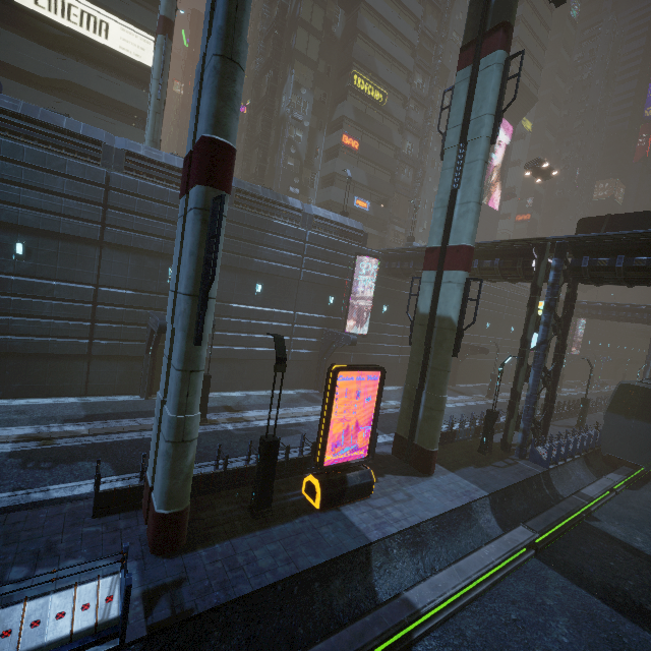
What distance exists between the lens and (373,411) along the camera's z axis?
487 inches

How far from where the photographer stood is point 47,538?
8.18 meters

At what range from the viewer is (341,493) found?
1120 centimetres

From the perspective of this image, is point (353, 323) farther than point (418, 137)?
No

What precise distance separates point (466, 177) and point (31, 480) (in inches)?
762

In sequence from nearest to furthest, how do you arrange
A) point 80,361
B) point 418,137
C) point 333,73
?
point 80,361 → point 333,73 → point 418,137

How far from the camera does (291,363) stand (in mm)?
24609

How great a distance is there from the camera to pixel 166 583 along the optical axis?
7.46 metres

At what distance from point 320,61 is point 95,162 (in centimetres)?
3061

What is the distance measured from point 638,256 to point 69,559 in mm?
23582

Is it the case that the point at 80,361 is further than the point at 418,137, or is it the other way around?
the point at 418,137

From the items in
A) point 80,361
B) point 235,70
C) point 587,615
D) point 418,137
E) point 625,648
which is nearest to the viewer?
point 235,70

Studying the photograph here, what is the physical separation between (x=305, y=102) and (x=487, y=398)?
3568 centimetres

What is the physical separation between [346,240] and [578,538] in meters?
22.2

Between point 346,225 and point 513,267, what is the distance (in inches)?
491

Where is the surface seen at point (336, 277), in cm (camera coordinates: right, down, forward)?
(84, -380, 2562)

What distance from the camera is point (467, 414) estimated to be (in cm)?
2550

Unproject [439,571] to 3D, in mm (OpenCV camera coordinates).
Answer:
(3359, 7211, 9555)

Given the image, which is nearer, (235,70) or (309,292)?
(235,70)

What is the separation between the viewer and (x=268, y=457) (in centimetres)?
991

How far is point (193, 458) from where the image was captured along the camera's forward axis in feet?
27.3

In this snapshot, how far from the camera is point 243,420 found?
57.4 ft

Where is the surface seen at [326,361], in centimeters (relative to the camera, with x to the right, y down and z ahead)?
(4, 280, 2528)
